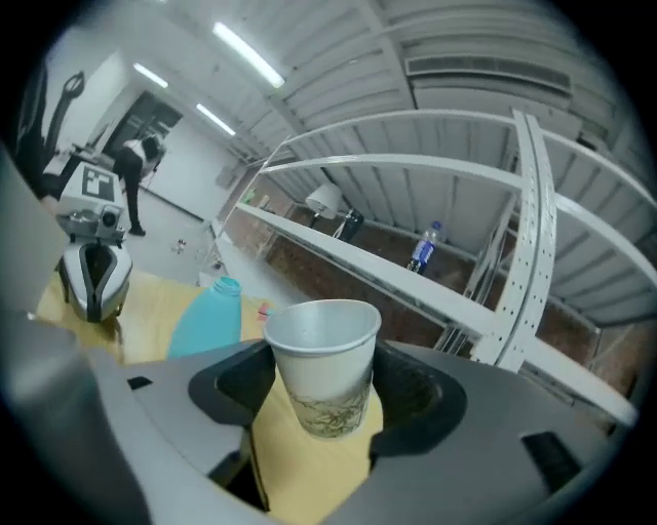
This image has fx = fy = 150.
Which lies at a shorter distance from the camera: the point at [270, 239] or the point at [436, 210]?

The point at [436, 210].

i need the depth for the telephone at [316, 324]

Not in the image.

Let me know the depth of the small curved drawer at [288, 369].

Not found.

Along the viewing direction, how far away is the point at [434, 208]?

Approx. 622 millimeters.

